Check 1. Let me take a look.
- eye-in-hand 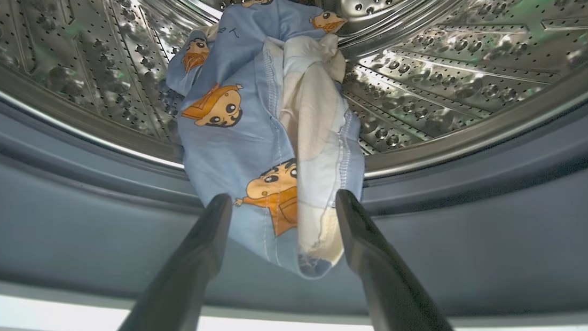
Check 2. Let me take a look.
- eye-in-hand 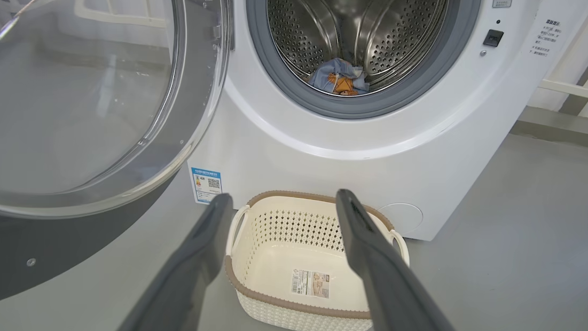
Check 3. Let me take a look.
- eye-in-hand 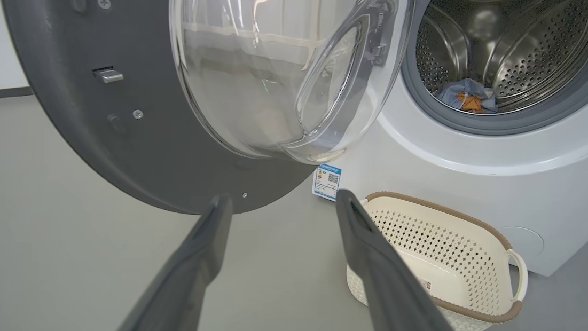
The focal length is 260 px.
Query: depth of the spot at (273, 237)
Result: Approximately 63.4 cm.
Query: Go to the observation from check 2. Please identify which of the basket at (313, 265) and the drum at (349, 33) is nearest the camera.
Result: The basket.
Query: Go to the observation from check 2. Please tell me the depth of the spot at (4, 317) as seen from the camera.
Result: Approximately 41.1 cm.
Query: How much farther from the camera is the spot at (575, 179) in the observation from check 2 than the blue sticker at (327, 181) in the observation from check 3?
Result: 24.1 cm.
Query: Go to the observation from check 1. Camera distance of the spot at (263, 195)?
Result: Approximately 16.9 cm.
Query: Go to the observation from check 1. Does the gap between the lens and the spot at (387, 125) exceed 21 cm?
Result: Yes.
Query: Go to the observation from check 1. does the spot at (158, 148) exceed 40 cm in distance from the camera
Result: No.
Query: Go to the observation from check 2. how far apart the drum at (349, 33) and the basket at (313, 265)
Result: Approximately 57.6 cm.
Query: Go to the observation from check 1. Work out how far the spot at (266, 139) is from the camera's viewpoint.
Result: Approximately 18.4 cm.
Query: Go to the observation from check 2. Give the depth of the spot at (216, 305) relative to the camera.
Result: Approximately 47.8 cm.
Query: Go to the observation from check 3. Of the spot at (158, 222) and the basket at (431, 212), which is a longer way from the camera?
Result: The spot at (158, 222).
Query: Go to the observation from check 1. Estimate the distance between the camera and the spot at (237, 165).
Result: Approximately 17.4 cm.
